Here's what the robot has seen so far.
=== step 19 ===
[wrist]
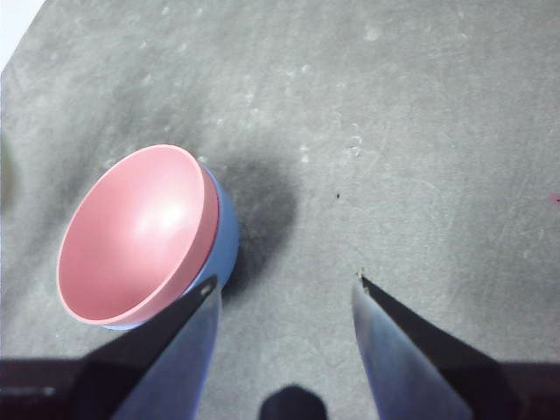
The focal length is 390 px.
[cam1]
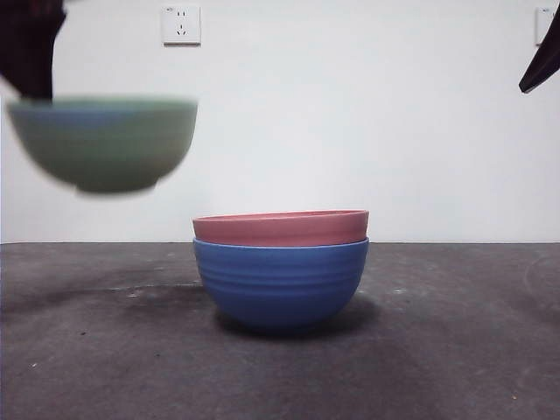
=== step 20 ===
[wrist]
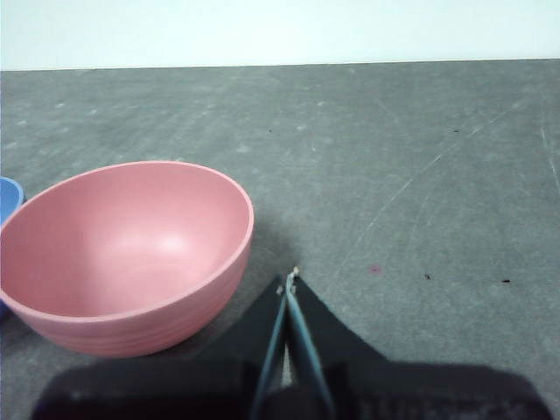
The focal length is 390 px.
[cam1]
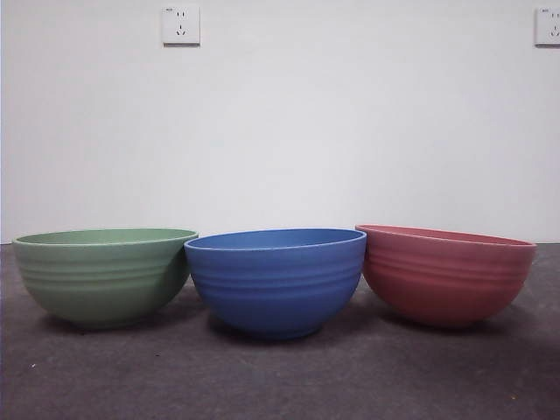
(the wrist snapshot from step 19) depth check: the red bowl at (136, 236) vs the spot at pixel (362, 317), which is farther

the red bowl at (136, 236)

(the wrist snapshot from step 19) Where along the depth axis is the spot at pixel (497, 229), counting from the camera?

around 27.7 cm

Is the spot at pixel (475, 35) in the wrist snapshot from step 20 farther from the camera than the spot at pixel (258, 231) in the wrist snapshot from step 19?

yes

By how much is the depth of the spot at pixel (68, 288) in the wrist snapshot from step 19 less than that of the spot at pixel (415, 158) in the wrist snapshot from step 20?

11.9 cm

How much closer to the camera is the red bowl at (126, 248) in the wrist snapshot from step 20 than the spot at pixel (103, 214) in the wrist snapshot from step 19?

4.9 cm

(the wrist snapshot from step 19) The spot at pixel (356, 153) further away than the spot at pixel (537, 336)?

yes

